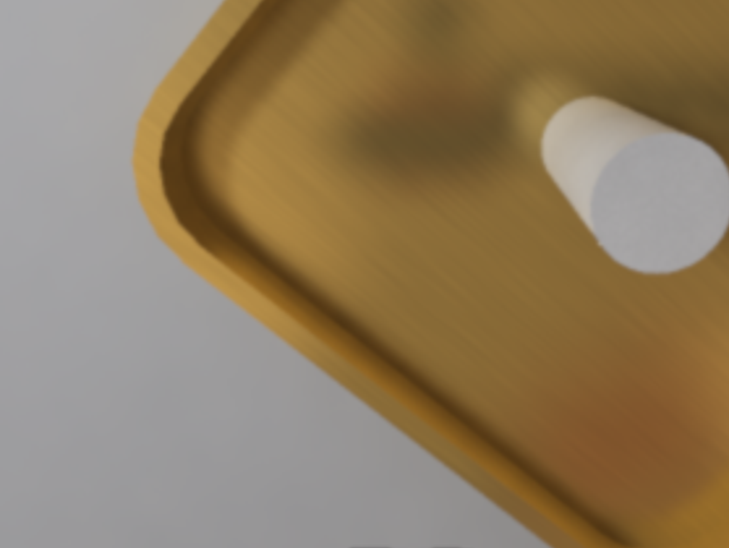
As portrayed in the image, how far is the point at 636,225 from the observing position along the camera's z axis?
14.4cm

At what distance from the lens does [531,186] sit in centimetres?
21.7

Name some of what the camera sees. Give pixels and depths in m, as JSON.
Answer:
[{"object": "tray", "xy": [706, 3], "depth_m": 0.198}, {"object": "cylinder", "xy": [638, 183], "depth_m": 0.142}]

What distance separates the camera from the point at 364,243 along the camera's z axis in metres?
0.227

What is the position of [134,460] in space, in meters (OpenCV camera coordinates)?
(-0.071, 0.058, 0.258)

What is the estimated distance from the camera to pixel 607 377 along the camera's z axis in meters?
0.232

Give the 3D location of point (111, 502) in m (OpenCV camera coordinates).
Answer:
(-0.080, 0.073, 0.264)

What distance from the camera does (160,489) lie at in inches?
10.27

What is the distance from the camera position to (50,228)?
0.777 feet

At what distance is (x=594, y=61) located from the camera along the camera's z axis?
8.07 inches

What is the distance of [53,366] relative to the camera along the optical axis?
251 millimetres
